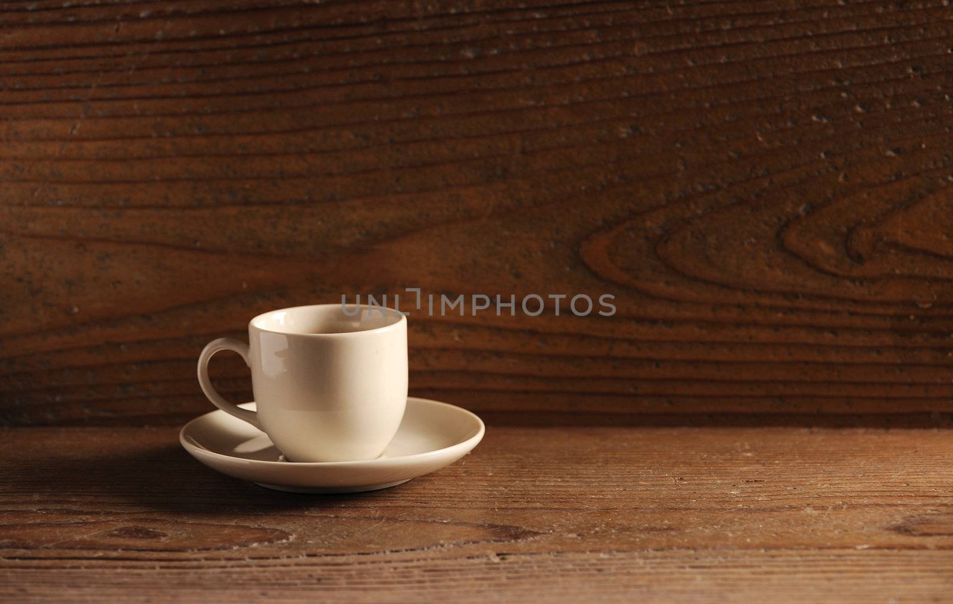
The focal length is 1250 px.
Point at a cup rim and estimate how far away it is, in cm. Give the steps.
Location: (339, 335)
Edge pixels: (248, 323), (406, 319)
Apparent size = √((406 - 248)² + (323 - 319)²) = 158 px
Actual size ≈ 6.4 cm
Distance = focal length × actual size / apparent size = 1250 × 6.4 / 158 = 50.6 cm
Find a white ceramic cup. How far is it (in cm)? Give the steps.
Location: (322, 380)
Edge pixels: (198, 370), (406, 386)
Apparent size = √((406 - 198)² + (386 - 370)²) = 209 px
Actual size ≈ 8.1 cm
Distance = focal length × actual size / apparent size = 1250 × 8.1 / 209 = 48.4 cm
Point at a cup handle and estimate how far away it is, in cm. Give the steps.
Location: (208, 382)
Edge pixels: (212, 340), (258, 429)
Apparent size = √((258 - 212)² + (429 - 340)²) = 100 px
Actual size ≈ 4.1 cm
Distance = focal length × actual size / apparent size = 1250 × 4.1 / 100 = 51.2 cm
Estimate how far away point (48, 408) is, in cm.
57.8
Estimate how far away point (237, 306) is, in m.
0.56
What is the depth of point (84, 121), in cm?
55.6
